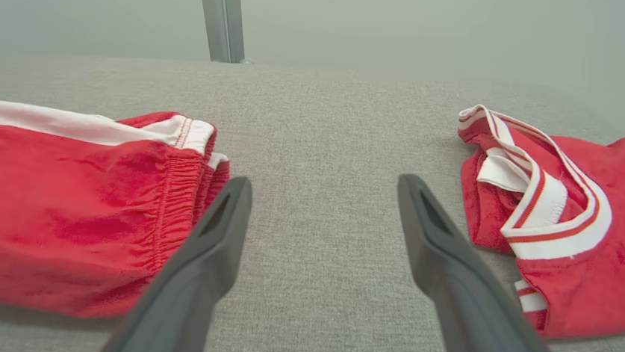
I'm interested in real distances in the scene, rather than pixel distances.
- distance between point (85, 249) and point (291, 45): 65.1 cm
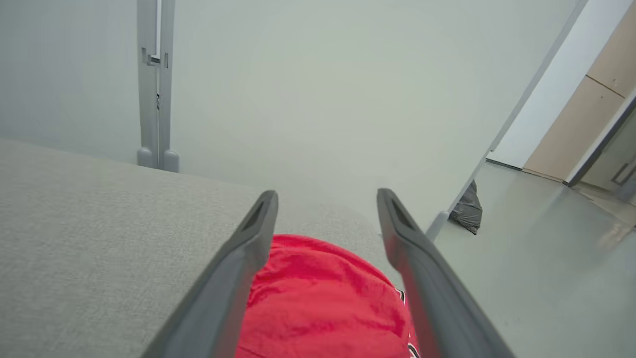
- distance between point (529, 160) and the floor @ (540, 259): 180.0 cm
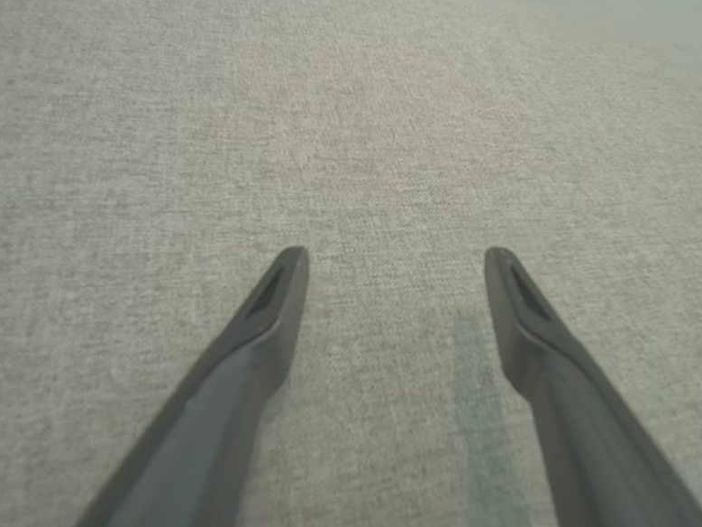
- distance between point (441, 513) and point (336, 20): 20.5 cm
